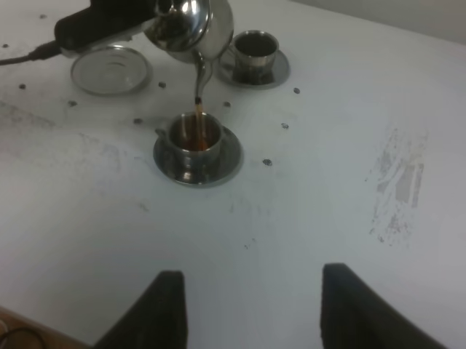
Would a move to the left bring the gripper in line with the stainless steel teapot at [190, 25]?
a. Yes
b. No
a. Yes

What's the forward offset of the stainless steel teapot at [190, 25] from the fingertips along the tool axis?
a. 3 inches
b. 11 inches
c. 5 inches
b. 11 inches

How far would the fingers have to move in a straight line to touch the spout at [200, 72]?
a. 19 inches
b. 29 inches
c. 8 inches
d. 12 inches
d. 12 inches

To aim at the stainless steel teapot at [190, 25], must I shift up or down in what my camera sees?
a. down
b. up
b. up

